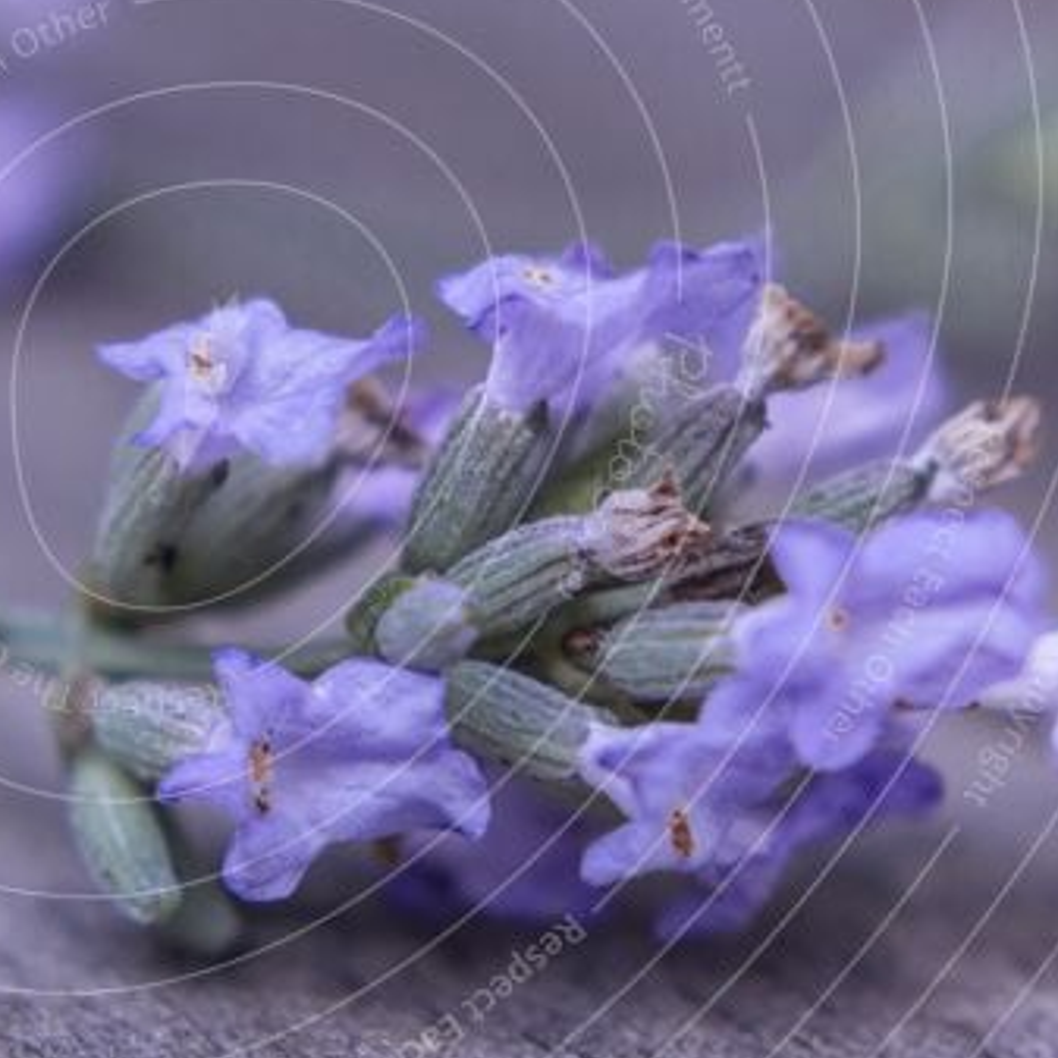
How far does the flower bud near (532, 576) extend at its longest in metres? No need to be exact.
0.01 m
